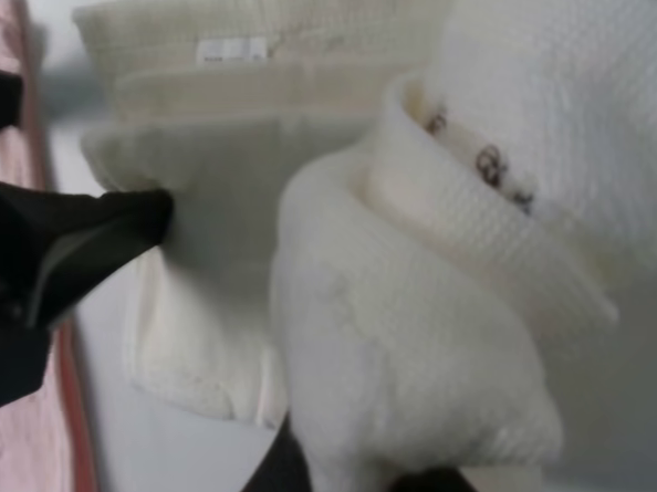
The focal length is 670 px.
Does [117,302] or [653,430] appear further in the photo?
[117,302]

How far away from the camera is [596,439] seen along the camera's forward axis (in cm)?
18.3

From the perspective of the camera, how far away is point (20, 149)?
0.872 feet

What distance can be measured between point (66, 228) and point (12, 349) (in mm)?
33

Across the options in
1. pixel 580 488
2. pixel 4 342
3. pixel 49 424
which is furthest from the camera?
pixel 49 424

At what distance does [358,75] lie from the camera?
0.631 feet

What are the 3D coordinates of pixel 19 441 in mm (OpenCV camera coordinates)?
(-144, 91, 317)

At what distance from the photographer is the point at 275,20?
0.655ft

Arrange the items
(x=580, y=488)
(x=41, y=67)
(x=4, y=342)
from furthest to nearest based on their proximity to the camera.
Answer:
(x=41, y=67)
(x=580, y=488)
(x=4, y=342)

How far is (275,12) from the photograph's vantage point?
0.652 feet

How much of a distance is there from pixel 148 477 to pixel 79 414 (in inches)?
1.67

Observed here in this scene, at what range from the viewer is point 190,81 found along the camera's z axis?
8.53 inches

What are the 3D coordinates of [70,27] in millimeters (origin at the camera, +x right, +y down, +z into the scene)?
(-91, -77, 241)

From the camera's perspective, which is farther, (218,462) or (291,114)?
(218,462)

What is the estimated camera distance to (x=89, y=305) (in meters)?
0.279

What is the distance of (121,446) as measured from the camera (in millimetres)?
294

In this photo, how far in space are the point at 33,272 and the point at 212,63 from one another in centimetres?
8.6

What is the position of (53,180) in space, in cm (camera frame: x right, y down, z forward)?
(-10.8, -2.6, 26.7)

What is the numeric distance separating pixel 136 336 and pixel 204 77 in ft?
0.342

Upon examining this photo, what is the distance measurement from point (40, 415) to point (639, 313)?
0.856 feet

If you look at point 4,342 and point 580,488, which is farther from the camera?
point 580,488

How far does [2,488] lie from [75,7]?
0.231 metres

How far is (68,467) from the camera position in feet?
1.003
